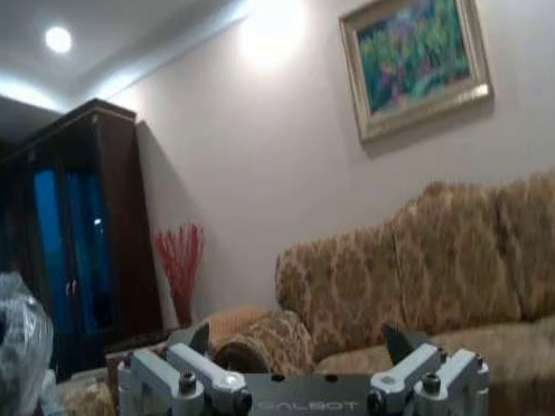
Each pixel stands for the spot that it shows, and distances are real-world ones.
Measured point to point, pixel (150, 164) and pixel (345, 39) are one hundred seventy-eight centimetres apart.
The camera is separated from pixel (345, 39) by two hundred forty-eight centimetres.
Looking at pixel (144, 213) and pixel (545, 308), what sits nearer the lens is pixel (545, 308).
The depth of pixel (150, 164) is three hundred twelve centimetres.
Relative to the camera, pixel (165, 253) sits at a depth of two hundred seventy-four centimetres.
Pixel (46, 40) lies at roughly two hundred eighty-nine centimetres from the camera.
A string stretched from pixel (545, 308) to pixel (46, 40) would measure three hundred sixty centimetres.
From the lens, pixel (172, 218) is about three hundred two centimetres away.
